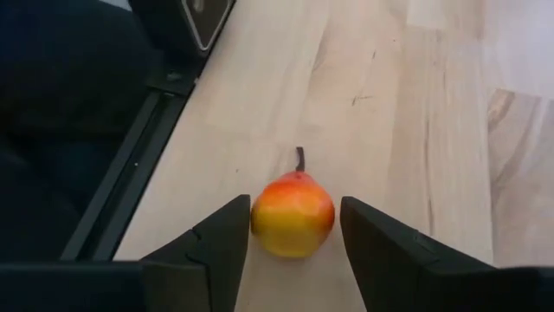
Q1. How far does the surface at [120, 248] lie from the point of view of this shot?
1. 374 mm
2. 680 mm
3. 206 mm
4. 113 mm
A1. 4

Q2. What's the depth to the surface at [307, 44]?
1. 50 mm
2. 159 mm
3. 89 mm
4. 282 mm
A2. 2

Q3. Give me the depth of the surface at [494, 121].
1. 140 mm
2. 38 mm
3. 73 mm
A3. 1

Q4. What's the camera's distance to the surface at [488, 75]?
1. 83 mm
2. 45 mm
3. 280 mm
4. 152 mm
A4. 4

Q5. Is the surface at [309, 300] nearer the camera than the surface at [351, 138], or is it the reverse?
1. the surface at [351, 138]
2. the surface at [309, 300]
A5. 2

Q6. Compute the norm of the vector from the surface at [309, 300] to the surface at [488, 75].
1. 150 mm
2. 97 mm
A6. 1

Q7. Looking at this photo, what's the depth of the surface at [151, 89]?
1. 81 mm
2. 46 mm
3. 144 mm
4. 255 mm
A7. 3

